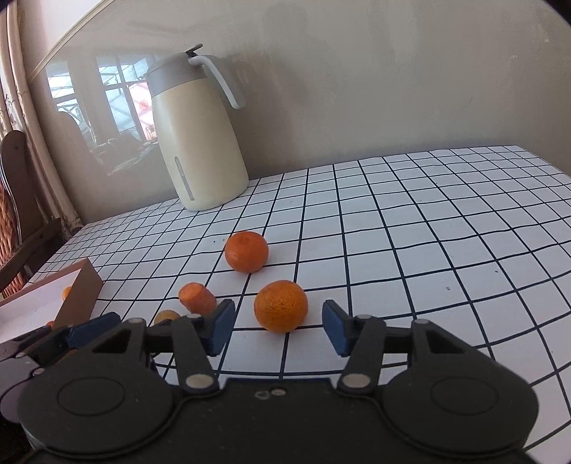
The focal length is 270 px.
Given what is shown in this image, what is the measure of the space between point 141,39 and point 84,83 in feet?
0.69

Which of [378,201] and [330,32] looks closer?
[378,201]

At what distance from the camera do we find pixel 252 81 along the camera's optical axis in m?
0.43

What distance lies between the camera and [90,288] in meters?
0.28

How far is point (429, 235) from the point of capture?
0.24 meters

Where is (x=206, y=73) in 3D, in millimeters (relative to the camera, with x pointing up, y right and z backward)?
(291, -126, -377)

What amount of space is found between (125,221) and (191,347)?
577 mm

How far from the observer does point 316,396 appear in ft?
0.17

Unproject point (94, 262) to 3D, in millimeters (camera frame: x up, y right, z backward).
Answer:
(-35, -337, -400)

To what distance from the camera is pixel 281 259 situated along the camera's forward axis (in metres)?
0.27

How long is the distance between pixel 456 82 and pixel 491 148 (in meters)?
0.15

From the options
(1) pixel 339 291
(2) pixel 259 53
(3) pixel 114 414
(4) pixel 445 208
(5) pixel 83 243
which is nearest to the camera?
(3) pixel 114 414

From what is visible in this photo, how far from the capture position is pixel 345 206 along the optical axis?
329 millimetres

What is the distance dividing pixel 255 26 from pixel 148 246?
43.7 cm

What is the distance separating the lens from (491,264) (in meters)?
0.18

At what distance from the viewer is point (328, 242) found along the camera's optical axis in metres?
0.27

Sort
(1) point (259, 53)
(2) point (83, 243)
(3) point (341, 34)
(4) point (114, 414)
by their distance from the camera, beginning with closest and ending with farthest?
(4) point (114, 414), (3) point (341, 34), (1) point (259, 53), (2) point (83, 243)

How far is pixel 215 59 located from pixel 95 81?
393 millimetres

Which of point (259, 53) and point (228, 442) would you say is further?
point (259, 53)

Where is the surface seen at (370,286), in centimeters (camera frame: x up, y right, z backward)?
(-3.5, 7.4, -20.6)

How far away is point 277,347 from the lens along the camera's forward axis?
18.1 centimetres

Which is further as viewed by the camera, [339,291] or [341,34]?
[341,34]

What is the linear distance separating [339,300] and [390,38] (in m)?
0.47
